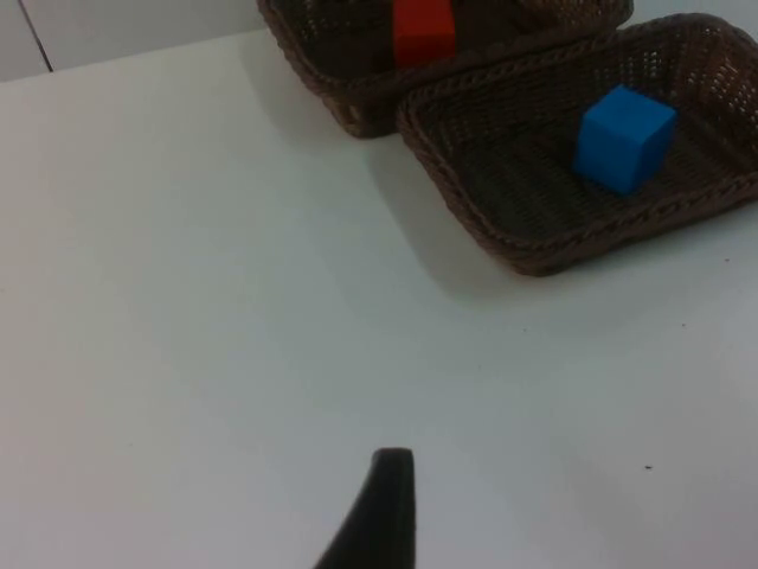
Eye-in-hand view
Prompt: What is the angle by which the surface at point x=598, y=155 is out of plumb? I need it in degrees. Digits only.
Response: 1

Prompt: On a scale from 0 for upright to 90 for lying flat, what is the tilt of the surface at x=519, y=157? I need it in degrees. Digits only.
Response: 90

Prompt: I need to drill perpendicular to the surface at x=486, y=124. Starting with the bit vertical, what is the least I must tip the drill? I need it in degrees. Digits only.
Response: 71

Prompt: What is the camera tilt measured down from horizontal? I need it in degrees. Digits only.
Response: 49

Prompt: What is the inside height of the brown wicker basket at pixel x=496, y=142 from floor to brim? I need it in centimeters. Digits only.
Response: 5.1

